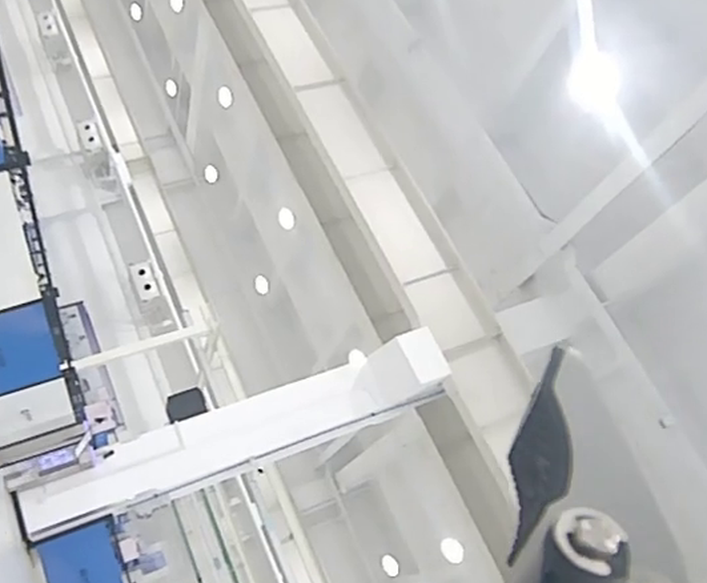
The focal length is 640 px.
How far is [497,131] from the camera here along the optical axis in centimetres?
525.4

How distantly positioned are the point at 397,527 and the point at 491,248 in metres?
2.997

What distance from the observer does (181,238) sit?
7892 millimetres

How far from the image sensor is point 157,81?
8.275m

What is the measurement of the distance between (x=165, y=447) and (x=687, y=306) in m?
4.383

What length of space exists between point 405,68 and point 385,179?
94.9 cm

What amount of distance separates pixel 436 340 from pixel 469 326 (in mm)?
327

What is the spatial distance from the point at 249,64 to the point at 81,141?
231.9 cm

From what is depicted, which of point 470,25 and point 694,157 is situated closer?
point 694,157

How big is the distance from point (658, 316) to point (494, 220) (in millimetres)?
1366

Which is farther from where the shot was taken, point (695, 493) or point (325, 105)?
point (325, 105)

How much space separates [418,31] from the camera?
5.551 meters

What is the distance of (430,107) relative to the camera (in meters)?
5.573

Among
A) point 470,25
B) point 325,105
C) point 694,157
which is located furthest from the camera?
point 325,105

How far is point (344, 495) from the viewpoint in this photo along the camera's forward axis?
716.9 centimetres

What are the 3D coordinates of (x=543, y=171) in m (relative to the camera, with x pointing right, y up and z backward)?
(1.365, 0.878, -5.035)

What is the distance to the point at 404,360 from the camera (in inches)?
214.88

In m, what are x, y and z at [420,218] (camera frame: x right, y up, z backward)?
(0.575, 0.642, -5.912)

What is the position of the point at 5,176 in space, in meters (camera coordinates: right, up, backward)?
(-1.625, 0.559, -2.783)

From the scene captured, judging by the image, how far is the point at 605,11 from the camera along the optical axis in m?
4.459

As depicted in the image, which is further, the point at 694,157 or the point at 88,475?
the point at 88,475

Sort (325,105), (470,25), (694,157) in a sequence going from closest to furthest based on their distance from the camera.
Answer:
(694,157) < (470,25) < (325,105)

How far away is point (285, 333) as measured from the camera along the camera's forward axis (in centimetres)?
742.4
